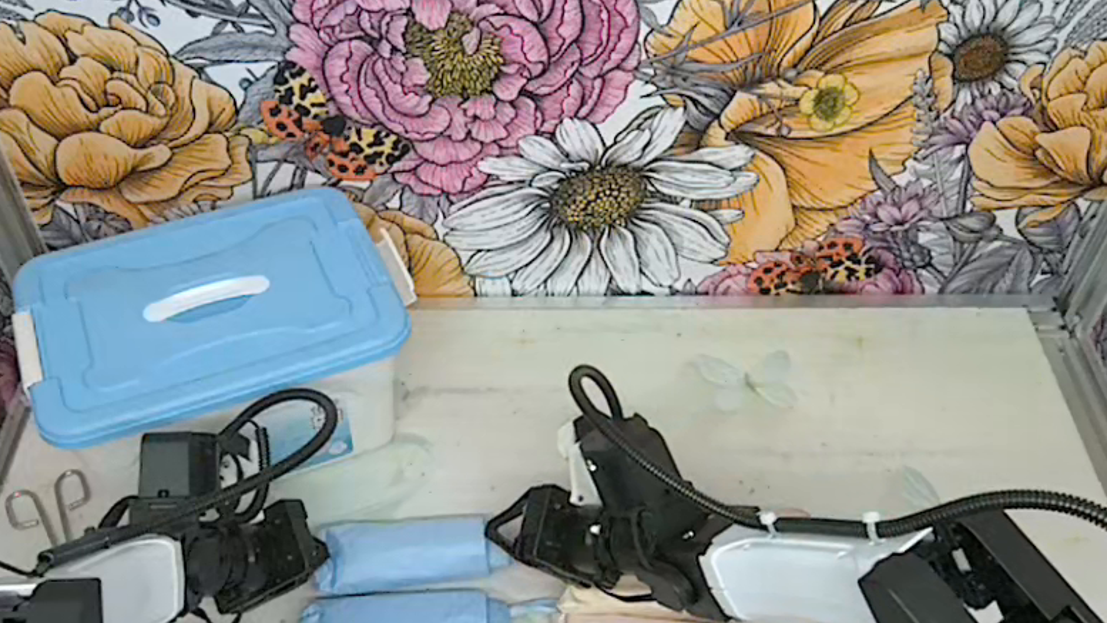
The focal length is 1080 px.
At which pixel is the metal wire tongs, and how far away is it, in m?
(69, 471), 1.079 m
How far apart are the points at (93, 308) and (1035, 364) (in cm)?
98.8
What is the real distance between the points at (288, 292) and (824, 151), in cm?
57.1
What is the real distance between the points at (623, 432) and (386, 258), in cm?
34.8
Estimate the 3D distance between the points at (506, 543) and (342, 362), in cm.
21.6
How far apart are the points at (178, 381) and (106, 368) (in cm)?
6.5
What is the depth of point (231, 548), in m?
0.843
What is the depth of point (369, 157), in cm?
113.7
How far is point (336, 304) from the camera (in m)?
0.995
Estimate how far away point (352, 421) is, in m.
1.050
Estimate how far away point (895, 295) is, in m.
1.289
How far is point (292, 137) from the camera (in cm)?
111.6
